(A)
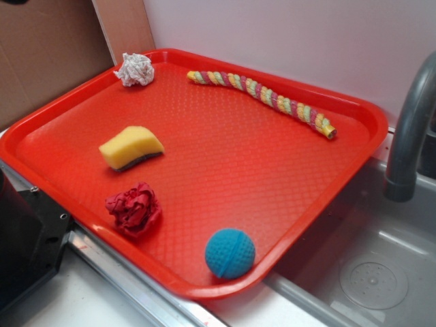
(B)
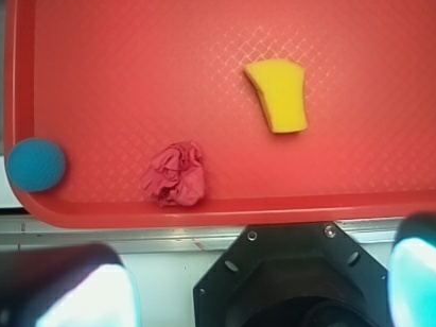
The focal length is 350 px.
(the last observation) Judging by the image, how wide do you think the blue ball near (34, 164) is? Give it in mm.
Somewhere near 41 millimeters.
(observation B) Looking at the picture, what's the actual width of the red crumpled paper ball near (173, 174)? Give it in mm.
Something like 46 millimeters.
